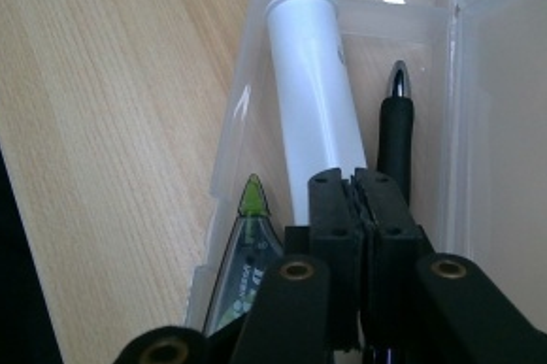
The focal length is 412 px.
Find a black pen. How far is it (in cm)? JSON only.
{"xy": [397, 131], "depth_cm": 13.9}
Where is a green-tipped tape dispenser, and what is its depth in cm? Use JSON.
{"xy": [245, 251], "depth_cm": 13.2}
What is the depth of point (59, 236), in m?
0.14
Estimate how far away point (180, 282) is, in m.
0.14
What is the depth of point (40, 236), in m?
0.14
